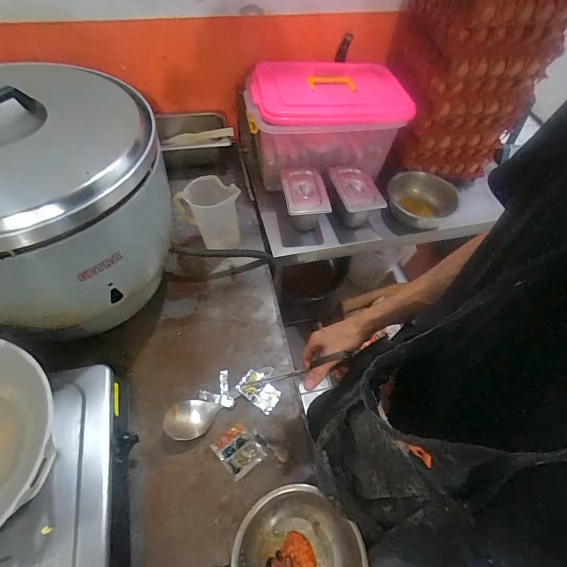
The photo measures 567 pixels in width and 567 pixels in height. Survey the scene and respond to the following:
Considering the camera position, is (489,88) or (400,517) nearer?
(400,517)

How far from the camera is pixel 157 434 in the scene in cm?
70.3

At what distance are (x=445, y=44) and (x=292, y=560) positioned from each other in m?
1.076

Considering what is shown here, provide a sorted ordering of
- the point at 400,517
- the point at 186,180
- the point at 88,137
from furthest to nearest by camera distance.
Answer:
the point at 186,180 > the point at 88,137 > the point at 400,517

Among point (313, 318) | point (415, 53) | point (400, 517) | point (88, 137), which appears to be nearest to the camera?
point (400, 517)

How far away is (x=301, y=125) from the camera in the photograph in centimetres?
89.7

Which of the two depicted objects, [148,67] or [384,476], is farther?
[148,67]

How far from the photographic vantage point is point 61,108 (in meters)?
0.683

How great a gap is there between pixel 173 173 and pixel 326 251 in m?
0.522

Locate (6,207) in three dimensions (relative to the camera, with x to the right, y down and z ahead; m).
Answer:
(-0.855, -0.236, 1.099)

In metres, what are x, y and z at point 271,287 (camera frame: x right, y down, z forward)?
(-0.031, 0.010, 0.898)

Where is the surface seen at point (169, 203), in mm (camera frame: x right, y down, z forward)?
(-276, -194, 860)

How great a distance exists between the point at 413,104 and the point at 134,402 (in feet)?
3.172

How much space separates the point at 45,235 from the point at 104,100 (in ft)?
1.144

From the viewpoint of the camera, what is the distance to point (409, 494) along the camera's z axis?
40.9 centimetres

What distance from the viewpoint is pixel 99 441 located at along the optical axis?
2.055 feet

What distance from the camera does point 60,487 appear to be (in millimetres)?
562

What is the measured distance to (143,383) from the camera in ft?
2.479

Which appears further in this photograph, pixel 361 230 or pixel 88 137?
pixel 361 230

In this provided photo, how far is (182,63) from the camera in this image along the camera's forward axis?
942mm

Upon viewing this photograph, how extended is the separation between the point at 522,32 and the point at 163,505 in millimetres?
1202

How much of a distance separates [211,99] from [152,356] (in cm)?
80.3

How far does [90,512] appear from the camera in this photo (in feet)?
1.837
